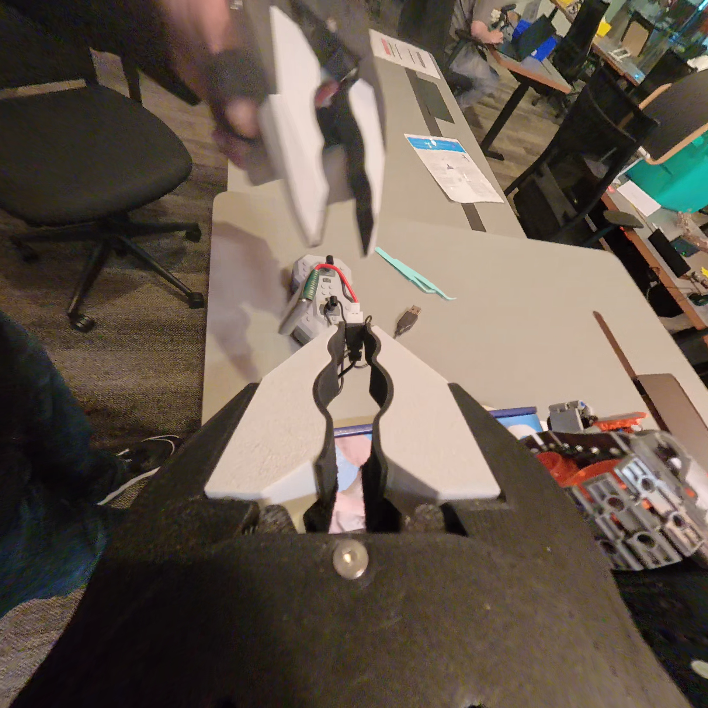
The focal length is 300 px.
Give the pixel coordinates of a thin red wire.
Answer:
[341,274]

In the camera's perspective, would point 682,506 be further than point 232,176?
No

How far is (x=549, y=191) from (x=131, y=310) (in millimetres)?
2066

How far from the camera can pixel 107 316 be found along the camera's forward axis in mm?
1189

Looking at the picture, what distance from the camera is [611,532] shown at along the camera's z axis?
12.3cm

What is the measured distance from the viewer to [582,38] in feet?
11.661

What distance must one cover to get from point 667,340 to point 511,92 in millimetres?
5015

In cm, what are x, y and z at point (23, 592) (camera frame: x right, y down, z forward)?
(-39.8, 28.7, 35.8)

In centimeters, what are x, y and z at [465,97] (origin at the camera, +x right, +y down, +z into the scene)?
(94.4, -216.4, 250.6)

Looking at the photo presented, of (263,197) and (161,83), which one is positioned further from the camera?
(263,197)

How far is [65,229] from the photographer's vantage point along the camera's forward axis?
1122 mm

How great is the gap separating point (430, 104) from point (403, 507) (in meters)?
1.308

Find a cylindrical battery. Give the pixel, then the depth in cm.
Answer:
[293,320], 29.6 cm

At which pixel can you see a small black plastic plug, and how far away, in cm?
(353, 337), 13.7 cm

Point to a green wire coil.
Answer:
[312, 287]

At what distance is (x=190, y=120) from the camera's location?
6.066ft

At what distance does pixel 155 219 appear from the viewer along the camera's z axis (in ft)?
4.772

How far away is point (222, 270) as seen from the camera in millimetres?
319

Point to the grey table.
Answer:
[517,306]

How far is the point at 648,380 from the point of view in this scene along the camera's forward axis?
0.458m

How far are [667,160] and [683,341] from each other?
41.95 inches

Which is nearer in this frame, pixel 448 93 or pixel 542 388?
pixel 542 388
